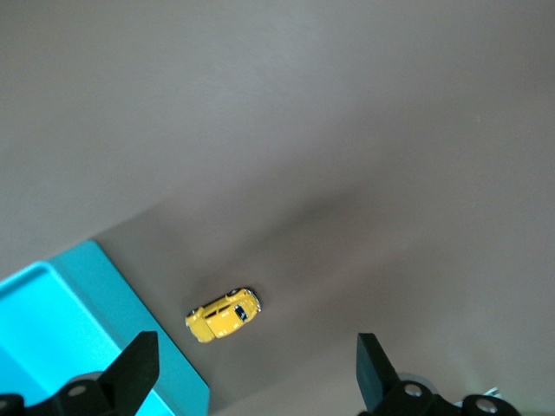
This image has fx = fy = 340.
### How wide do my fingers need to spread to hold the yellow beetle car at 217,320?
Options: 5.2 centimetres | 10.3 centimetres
5.2 centimetres

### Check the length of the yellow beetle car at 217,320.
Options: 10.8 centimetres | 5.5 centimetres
10.8 centimetres

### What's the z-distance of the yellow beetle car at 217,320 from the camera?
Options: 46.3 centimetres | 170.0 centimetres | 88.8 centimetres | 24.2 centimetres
46.3 centimetres

